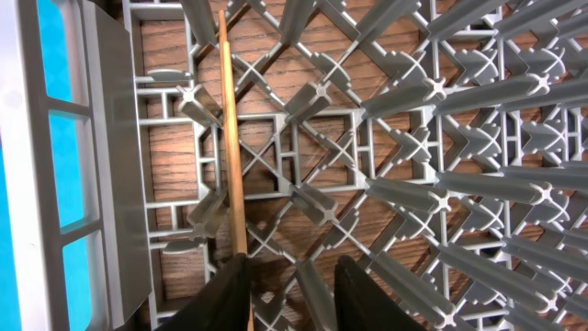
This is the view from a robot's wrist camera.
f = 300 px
1. please estimate depth for the spot at pixel [168, 209]
19.6 centimeters
2. please estimate depth for the spot at pixel [238, 17]
20.4 centimeters
3. please estimate depth for the spot at pixel [476, 233]
23.2 centimeters
